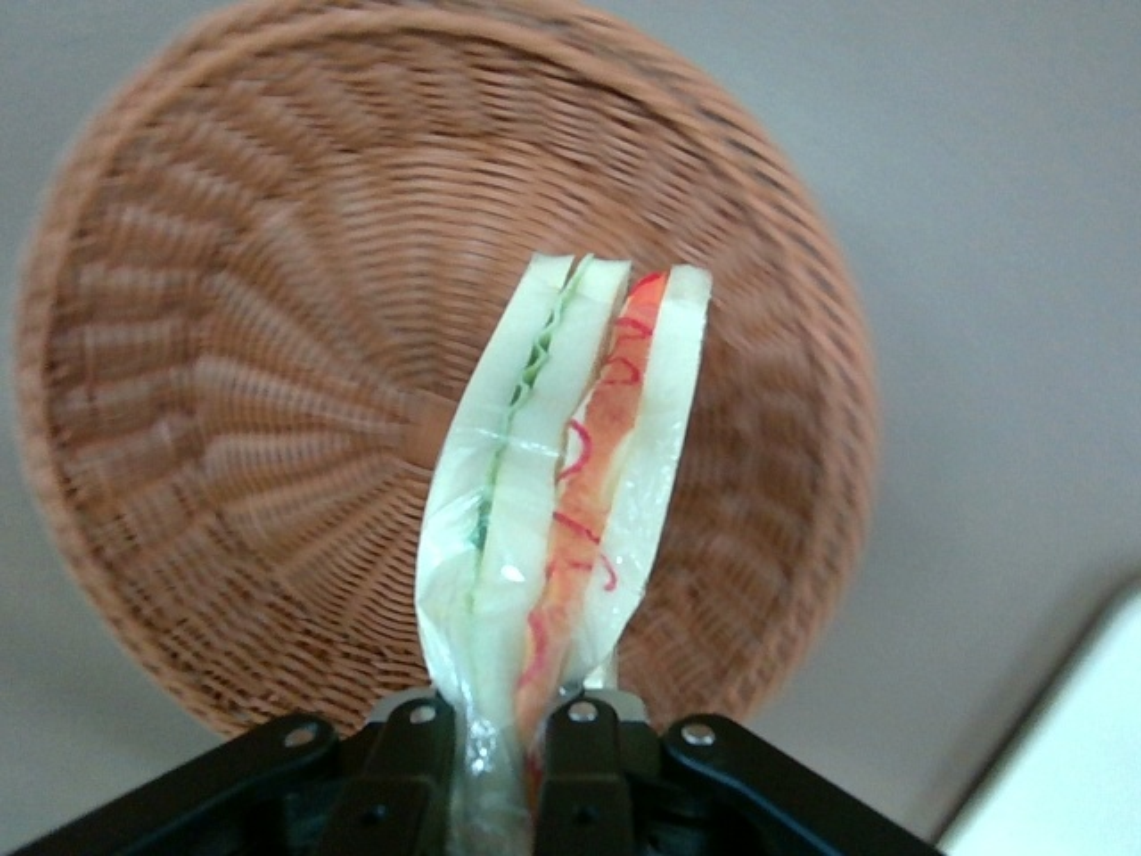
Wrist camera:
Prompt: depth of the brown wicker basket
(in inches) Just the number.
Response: 10.5

